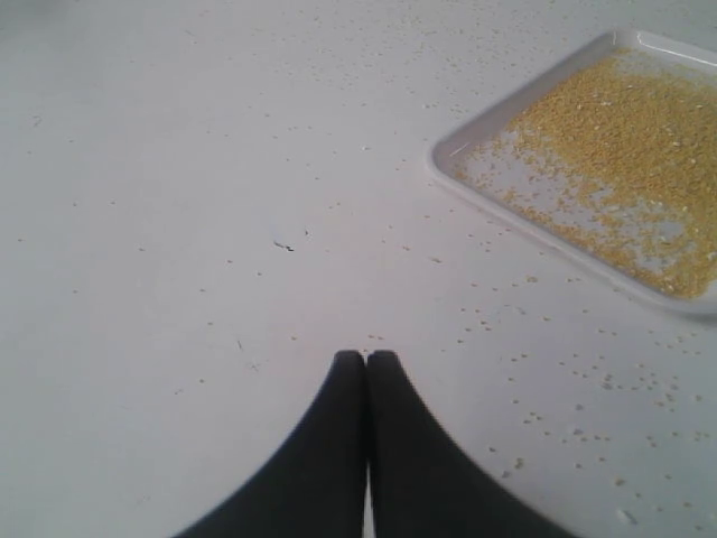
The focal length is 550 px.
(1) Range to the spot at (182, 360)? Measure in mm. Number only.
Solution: 273
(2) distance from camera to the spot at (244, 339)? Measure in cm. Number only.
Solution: 27.9
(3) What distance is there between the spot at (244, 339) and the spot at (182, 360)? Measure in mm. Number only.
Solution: 31
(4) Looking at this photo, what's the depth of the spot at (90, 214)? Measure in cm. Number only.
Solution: 35.4
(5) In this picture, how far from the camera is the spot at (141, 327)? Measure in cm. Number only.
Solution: 28.8
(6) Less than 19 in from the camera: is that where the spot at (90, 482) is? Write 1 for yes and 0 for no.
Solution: 1
